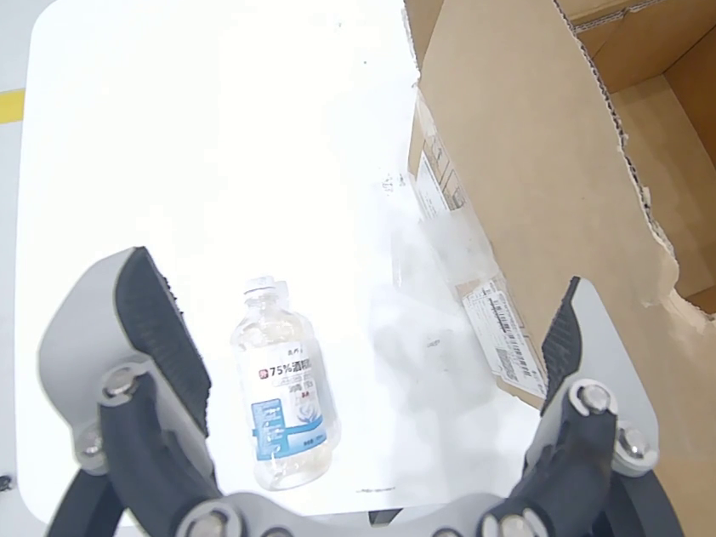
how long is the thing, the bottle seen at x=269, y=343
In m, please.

Around 0.177 m, longest side.

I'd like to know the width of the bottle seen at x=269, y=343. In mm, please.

Roughly 61 mm.

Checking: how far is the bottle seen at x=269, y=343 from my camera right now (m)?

Maybe 0.346 m.

